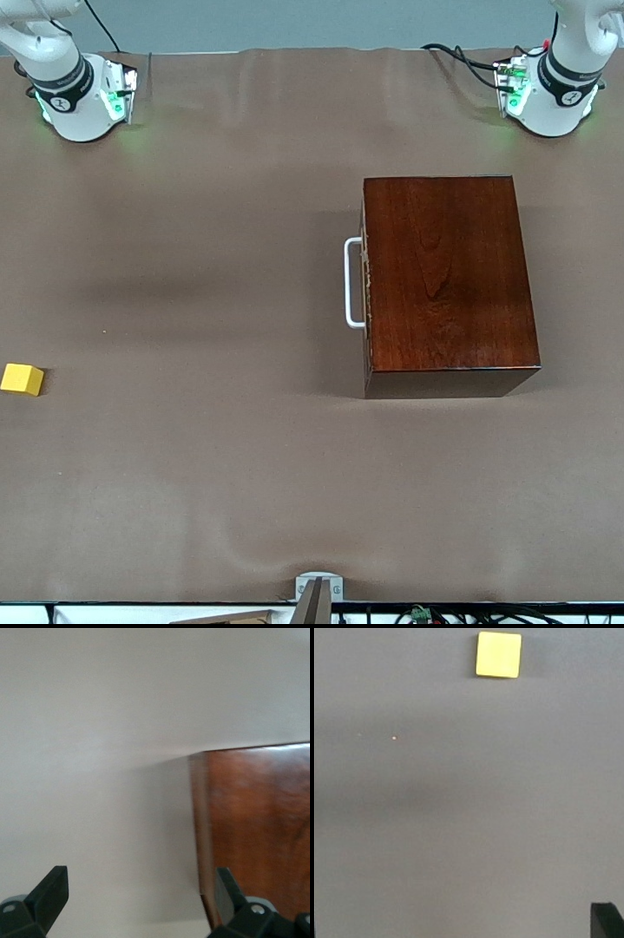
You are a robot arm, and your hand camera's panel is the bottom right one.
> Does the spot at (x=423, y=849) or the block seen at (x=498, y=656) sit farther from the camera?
spot at (x=423, y=849)
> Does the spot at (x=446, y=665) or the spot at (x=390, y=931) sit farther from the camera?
spot at (x=390, y=931)
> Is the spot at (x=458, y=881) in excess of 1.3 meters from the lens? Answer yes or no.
no
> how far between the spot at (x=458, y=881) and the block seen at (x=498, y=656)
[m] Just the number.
0.313
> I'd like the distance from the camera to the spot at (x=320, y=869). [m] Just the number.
0.663
